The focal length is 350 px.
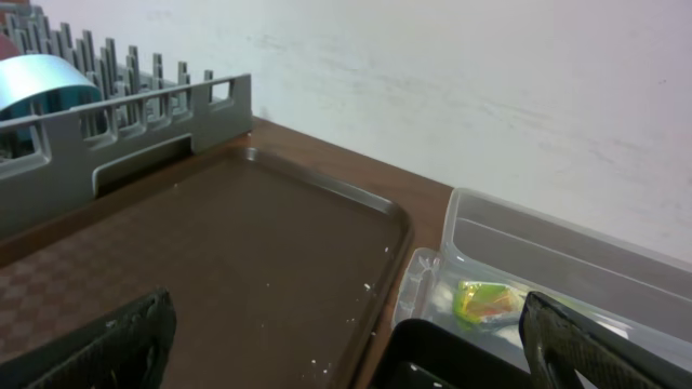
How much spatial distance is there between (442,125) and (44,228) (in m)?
0.528

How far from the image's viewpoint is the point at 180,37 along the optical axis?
69.3 centimetres

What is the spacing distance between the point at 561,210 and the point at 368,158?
327 millimetres

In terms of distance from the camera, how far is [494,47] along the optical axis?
1.664 ft

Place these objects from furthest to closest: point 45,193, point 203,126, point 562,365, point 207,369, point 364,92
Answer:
point 364,92 > point 203,126 > point 45,193 > point 207,369 > point 562,365

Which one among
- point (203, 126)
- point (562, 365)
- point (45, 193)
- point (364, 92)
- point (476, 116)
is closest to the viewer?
point (562, 365)

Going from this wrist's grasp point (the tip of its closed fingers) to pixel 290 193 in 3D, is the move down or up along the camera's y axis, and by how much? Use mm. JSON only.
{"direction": "up", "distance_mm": 34}

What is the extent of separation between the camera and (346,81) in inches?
23.89

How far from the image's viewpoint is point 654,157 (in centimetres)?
48.6

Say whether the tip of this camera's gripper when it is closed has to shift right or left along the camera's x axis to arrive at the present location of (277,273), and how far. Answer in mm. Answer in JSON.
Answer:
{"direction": "left", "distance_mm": 64}

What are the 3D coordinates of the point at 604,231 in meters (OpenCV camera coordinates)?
(0.411, 0.061, 0.545)

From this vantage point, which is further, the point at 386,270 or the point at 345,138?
the point at 345,138

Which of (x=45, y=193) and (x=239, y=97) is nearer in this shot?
(x=45, y=193)

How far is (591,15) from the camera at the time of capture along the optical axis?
0.454 metres

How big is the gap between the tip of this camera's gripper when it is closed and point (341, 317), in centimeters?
23.1

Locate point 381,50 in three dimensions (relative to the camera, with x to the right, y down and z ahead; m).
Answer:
(0.062, -0.231, 0.566)

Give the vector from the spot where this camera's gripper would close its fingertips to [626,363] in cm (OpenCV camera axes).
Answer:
(5.0, -0.5, -3.4)

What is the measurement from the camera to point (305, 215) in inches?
17.23

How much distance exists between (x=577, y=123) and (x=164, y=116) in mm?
572

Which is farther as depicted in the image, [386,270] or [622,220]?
[622,220]

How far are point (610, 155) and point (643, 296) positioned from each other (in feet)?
0.799

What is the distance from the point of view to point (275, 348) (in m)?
0.273

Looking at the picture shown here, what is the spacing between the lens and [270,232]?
1.291 ft

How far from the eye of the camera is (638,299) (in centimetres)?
34.5

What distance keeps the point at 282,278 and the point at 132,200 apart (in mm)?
198

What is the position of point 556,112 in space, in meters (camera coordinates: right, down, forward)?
(0.312, -0.117, 0.509)

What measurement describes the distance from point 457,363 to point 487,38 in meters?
0.445
